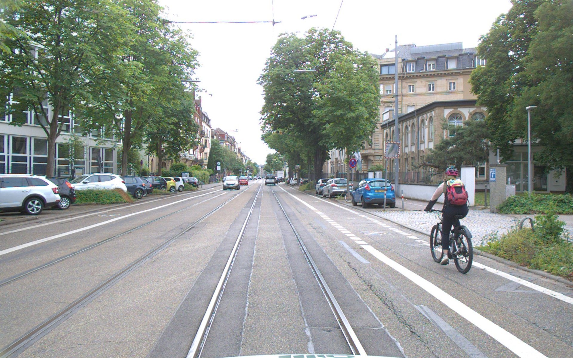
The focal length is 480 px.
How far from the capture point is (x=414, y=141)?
1992 inches

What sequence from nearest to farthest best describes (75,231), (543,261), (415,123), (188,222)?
1. (543,261)
2. (75,231)
3. (188,222)
4. (415,123)

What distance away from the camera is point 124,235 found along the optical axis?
1240cm

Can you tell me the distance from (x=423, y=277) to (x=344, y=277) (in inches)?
51.8

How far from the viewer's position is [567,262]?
8.72 metres

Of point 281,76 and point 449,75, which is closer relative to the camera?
point 281,76

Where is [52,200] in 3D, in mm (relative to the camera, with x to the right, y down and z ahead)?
(-9428, 936, 19059)

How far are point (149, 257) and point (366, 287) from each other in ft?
13.9

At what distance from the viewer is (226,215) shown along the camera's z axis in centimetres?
1832

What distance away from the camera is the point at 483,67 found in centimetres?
3631

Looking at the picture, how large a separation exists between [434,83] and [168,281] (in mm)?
69208

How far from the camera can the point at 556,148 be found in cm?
2911

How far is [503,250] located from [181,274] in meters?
7.03

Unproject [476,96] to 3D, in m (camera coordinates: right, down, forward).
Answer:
(13.80, -5.65, 35.91)

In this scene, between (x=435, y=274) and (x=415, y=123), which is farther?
(x=415, y=123)

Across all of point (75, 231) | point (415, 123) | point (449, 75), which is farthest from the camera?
point (449, 75)

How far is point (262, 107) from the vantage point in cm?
5435

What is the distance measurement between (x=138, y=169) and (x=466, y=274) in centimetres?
5305

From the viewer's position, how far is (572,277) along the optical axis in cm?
771

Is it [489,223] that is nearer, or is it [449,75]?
[489,223]

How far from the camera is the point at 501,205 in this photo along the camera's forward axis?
66.0 feet

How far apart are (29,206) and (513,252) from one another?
17002 millimetres

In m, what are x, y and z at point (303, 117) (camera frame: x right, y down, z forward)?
(1.33, -5.81, 50.28)
